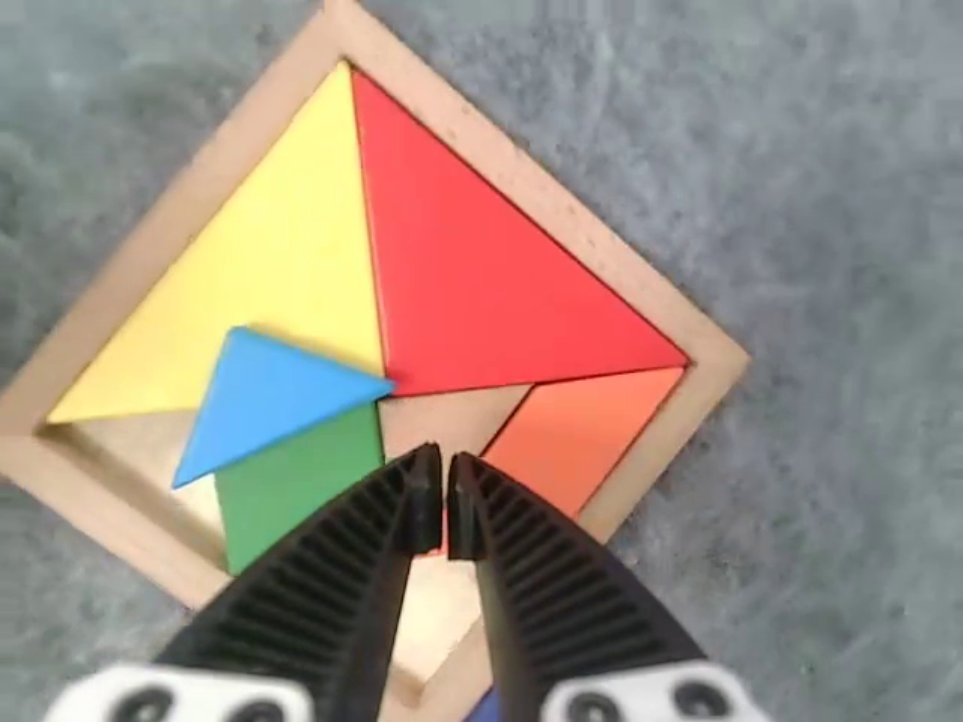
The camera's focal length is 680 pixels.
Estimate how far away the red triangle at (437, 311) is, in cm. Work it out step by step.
Real span: about 4.5 cm
Edges: (387, 369), (523, 214)
Apparent span = sqrt((523 - 387)^2 + (369 - 214)^2) = 206 px
Distance from the camera = focal length * real span / apparent span = 680 * 4.5 / 206 = 14.9 cm
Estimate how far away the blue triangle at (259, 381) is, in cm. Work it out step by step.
Real span: about 2.4 cm
Edges: (236, 329), (284, 436)
Apparent span = sqrt((284 - 236)^2 + (436 - 329)^2) = 117 px
Distance from the camera = focal length * real span / apparent span = 680 * 2.4 / 117 = 13.9 cm
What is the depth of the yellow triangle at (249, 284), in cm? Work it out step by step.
Real span: about 3.9 cm
Edges: (196, 240), (343, 362)
Apparent span = sqrt((343 - 196)^2 + (362 - 240)^2) = 191 px
Distance from the camera = focal length * real span / apparent span = 680 * 3.9 / 191 = 13.9 cm
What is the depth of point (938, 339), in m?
0.173
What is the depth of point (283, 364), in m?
0.142
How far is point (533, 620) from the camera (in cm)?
8.8
